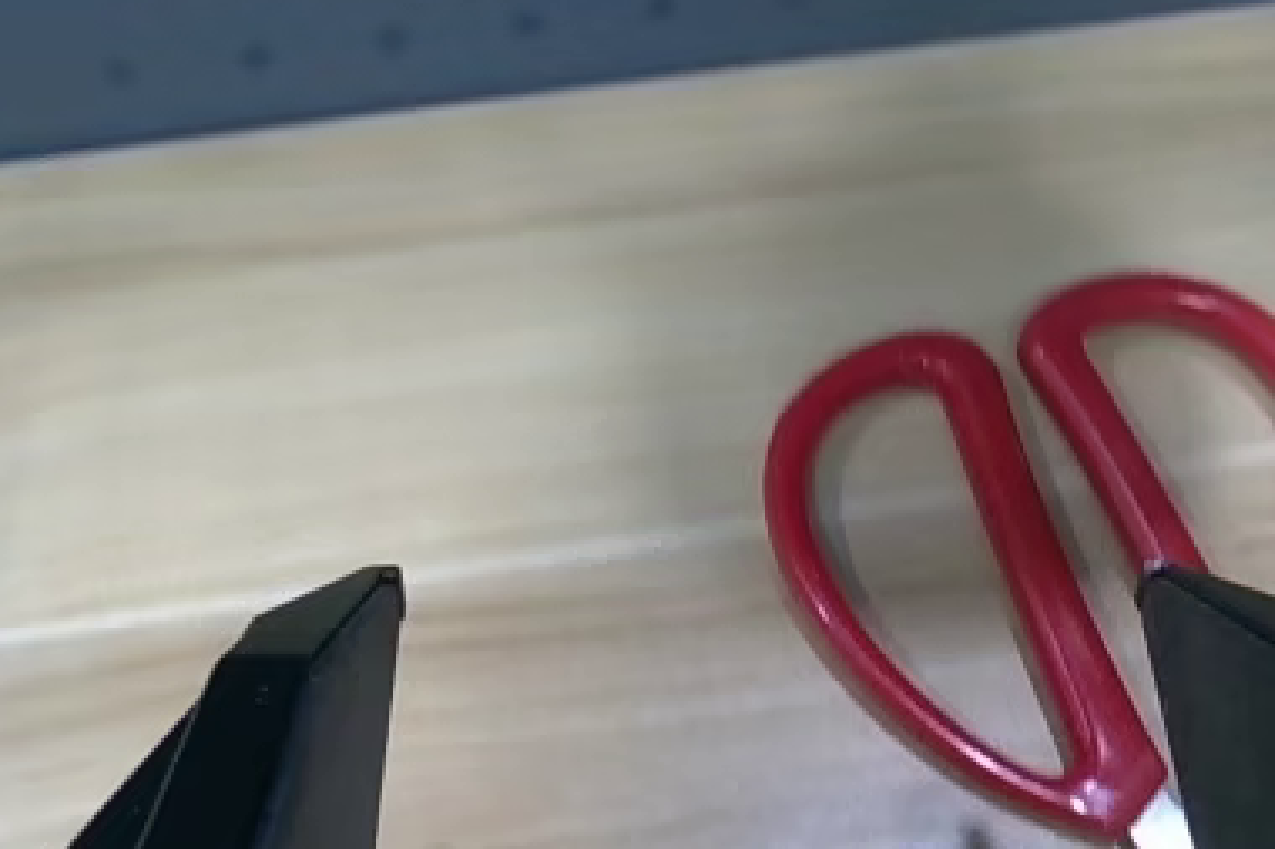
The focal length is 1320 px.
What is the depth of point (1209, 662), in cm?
11.8
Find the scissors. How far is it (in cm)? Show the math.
Location: (1108, 790)
Edge pixels: (860, 697), (1085, 602)
Span in the image = sqrt((1085 - 860)^2 + (697 - 602)^2) = 244 px
Physical span ≈ 3.7 cm
Distance = focal length * physical span / span in the image = 1320 * 3.7 / 244 = 20.0 cm
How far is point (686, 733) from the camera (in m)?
0.197
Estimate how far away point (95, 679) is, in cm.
20.9
